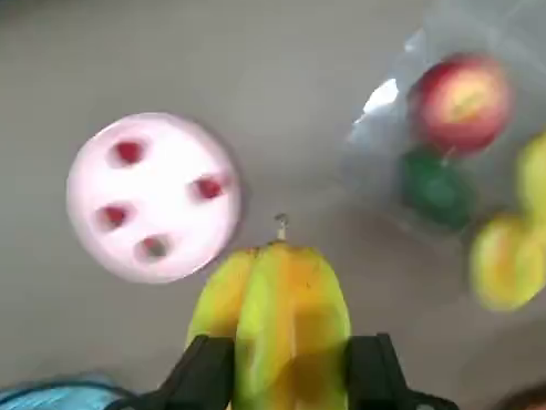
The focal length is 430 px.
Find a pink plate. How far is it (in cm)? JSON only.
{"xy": [153, 195], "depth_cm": 52.7}
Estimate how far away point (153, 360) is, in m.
0.586
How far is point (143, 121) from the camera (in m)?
0.506
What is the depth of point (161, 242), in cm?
53.9
